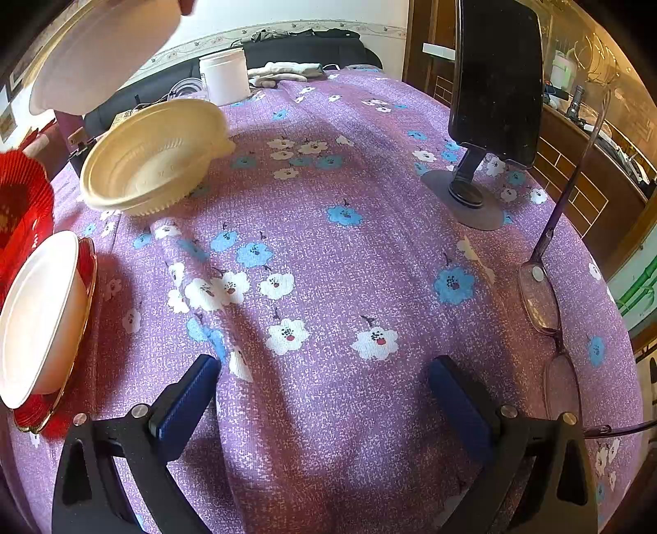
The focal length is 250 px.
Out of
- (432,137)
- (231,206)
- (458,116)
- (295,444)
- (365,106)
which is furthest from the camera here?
(365,106)

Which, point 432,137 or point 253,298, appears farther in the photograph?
point 432,137

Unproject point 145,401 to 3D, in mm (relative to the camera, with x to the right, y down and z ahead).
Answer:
(-94, 62, 97)

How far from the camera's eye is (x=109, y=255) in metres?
0.153

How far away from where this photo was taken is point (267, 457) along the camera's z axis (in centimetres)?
8.4

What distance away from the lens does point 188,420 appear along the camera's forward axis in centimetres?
7.5

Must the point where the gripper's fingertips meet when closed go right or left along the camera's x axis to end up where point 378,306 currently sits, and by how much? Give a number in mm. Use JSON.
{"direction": "right", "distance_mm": 27}

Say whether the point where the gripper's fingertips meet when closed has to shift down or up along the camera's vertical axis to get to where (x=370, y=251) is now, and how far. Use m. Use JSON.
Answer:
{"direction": "up", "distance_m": 0.056}

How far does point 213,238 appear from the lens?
157mm

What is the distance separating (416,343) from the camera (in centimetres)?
11.6

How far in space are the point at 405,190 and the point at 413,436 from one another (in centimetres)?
15.7

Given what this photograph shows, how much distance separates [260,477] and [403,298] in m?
0.111

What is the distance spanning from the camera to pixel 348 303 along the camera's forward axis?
0.427 feet

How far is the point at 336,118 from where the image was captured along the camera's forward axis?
9.94 inches

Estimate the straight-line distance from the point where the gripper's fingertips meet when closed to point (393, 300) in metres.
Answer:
0.044

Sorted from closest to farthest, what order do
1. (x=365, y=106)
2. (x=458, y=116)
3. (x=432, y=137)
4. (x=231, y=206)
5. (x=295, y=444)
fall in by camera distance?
(x=295, y=444)
(x=458, y=116)
(x=231, y=206)
(x=432, y=137)
(x=365, y=106)

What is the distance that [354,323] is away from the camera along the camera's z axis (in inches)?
4.88

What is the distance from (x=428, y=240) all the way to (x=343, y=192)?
0.076 m

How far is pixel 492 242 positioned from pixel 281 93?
0.390 meters

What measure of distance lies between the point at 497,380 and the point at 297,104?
37.9 centimetres

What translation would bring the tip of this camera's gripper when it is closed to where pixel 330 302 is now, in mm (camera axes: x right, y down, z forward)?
(2, -27, 2)

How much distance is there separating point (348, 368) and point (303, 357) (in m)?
0.021

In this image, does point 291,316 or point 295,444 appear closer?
point 295,444

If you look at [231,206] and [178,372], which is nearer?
[178,372]

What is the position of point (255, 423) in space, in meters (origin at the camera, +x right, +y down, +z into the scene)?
(-0.029, 0.059, 0.092)

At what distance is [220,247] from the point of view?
15.3 centimetres

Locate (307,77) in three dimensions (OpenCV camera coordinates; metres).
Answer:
(-0.035, -0.425, 0.392)
